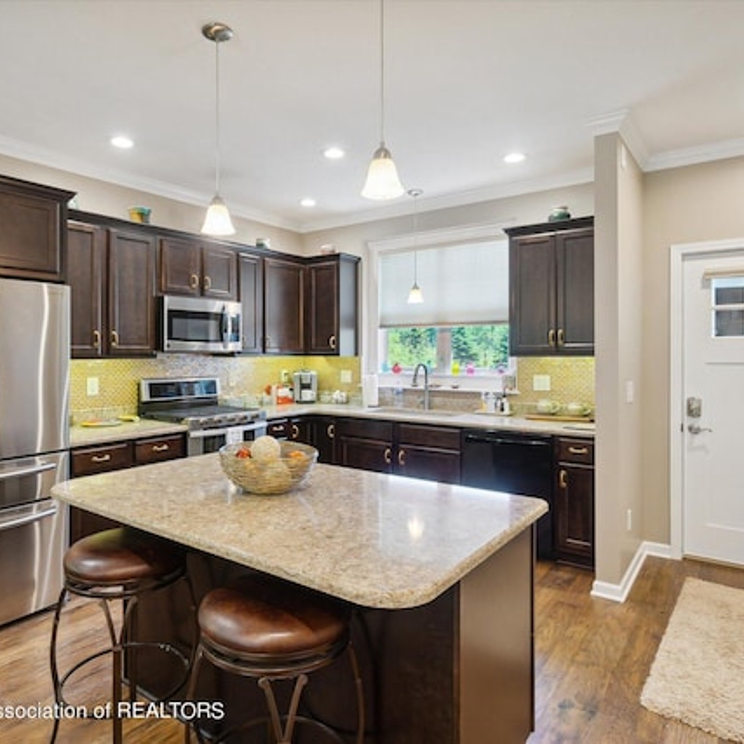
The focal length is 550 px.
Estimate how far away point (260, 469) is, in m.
1.978
